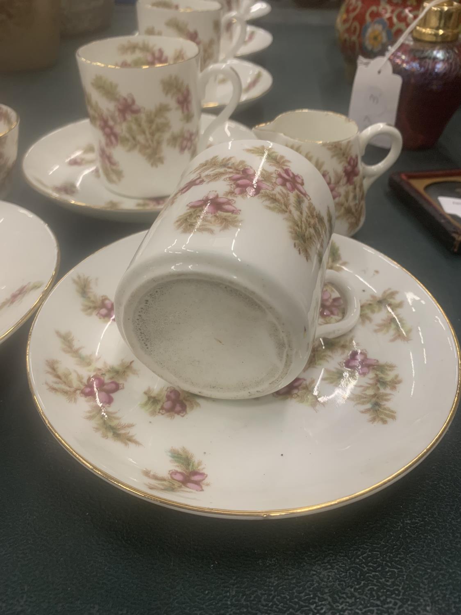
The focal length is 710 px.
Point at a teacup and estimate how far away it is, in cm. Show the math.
Location: (235, 275)
Opposite edges: (189, 389), (285, 147)
Size in pixels = √((285 - 189)² + (389 - 147)²) = 260 px
Physical size ≈ 8.9 cm
Depth = focal length · physical size / size in pixels = 710 · 8.9 / 260 = 24.3 cm
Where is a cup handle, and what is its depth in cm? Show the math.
Location: (230, 104)
Opposite edges: (204, 149), (225, 62)
Size in pixels = √((225 - 204)² + (149 - 62)²) = 89 px
Physical size ≈ 4.5 cm
Depth = focal length · physical size / size in pixels = 710 · 4.5 / 89 = 35.9 cm
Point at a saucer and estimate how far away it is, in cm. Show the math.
Location: (80, 172)
Opposite edges: (26, 178), (253, 137)
Size in pixels = √((253 - 26)² + (178 - 137)²) = 231 px
Physical size ≈ 11.9 cm
Depth = focal length · physical size / size in pixels = 710 · 11.9 / 231 = 36.6 cm
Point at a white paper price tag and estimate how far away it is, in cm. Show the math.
Location: (375, 95)
Opposite edges: (375, 58), (375, 144)
Size in pixels = 144 - 58 = 86 px
Physical size ≈ 4.9 cm
Depth = focal length · physical size / size in pixels = 710 · 4.9 / 86 = 40.5 cm
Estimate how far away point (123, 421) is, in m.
0.252
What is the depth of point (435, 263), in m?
0.350
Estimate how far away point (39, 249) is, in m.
0.293
